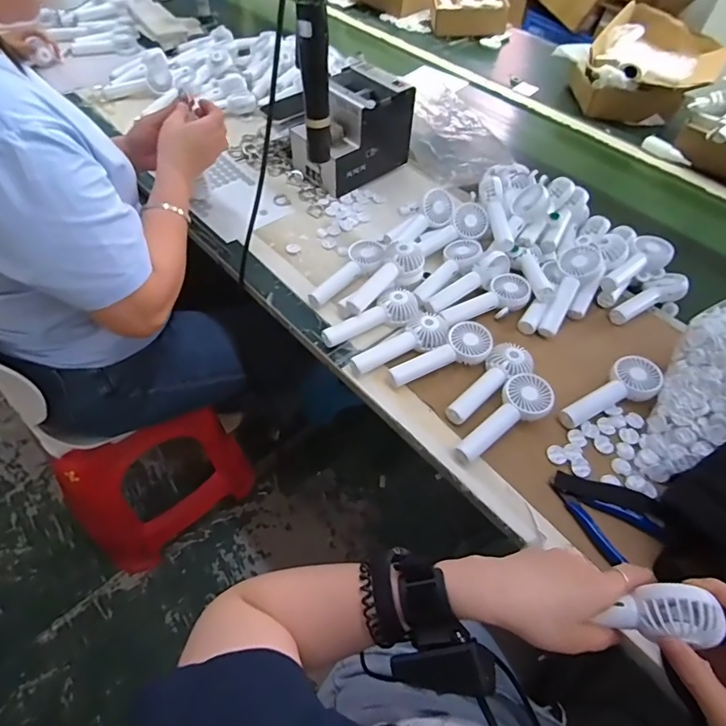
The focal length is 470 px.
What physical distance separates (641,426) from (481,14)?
1281 millimetres

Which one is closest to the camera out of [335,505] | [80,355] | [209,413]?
[80,355]

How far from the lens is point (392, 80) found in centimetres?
78.9

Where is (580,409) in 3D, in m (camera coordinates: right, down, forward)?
(0.266, 0.057, 0.575)

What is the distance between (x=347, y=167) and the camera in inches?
31.88

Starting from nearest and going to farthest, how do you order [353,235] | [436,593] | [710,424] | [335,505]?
[436,593] → [710,424] → [353,235] → [335,505]

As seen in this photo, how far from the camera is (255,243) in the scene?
2.422 ft

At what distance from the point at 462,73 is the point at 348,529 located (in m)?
1.183

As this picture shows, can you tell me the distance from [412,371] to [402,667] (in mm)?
330

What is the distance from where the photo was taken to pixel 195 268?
3.996 feet

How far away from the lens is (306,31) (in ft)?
1.891

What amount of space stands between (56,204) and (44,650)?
995 millimetres

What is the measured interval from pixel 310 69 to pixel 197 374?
474mm

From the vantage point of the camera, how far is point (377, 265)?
2.252 ft

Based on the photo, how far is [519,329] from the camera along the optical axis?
660mm

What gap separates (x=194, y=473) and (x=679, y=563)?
1.111m

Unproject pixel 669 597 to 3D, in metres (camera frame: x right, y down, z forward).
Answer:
(0.217, 0.166, 0.334)

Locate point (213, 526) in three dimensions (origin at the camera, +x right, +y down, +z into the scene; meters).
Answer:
(-0.373, 0.407, 1.172)

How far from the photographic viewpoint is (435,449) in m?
0.541

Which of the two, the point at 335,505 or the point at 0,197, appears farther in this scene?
the point at 335,505

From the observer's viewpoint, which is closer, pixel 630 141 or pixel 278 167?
pixel 278 167

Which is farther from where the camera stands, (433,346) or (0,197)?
(433,346)

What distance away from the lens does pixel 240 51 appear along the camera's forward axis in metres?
1.101
